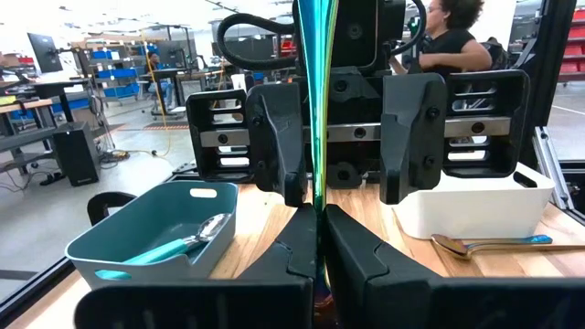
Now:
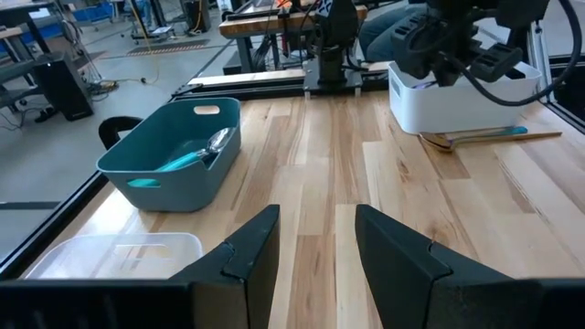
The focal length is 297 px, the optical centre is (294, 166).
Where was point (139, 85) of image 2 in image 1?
[149, 157]
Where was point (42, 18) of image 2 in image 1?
[74, 93]
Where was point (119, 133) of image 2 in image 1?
[108, 209]
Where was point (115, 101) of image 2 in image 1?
[122, 171]
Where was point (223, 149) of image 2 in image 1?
[214, 238]
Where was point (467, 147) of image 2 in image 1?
[486, 255]
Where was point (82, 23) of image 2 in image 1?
[110, 98]
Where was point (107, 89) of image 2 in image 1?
[118, 158]
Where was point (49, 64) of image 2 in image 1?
[68, 132]
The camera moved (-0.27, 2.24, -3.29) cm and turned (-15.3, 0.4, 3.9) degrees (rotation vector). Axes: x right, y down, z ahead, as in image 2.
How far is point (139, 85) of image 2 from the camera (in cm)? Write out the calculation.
Match in image 1: (149, 157)
Lens distortion: small
With the camera's turn undone = (149, 157) rotated by (15.3, -0.4, -3.9) degrees = (137, 86)
Shift in x = 137 - 139 = -2 px, too small to triangulate
Depth by eye ≈ 361.5 cm
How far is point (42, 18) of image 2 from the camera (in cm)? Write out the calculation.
Match in image 1: (74, 93)
Lens distortion: small
With the camera's turn undone = (74, 93) rotated by (15.3, -0.4, -3.9) degrees = (40, 18)
Shift in x = 40 - 42 = -2 px, too small to triangulate
Depth by eye ≈ 343.1 cm
